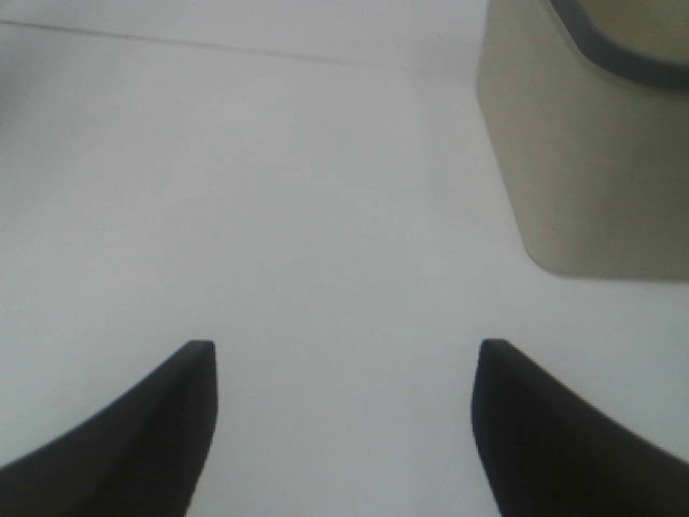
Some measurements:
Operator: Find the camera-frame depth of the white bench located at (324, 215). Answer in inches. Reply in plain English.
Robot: The depth of the white bench located at (324, 215) is 12.8 in.
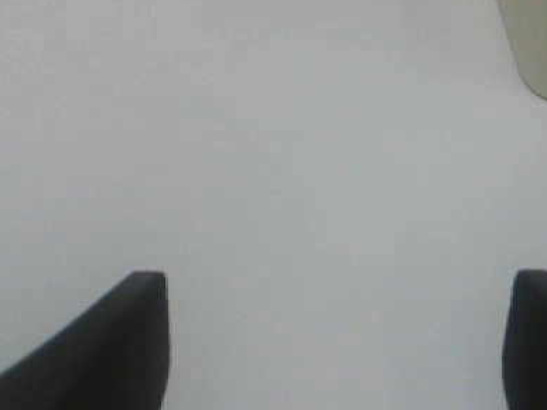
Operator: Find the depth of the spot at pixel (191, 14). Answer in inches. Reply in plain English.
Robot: The depth of the spot at pixel (191, 14) is 19.8 in.
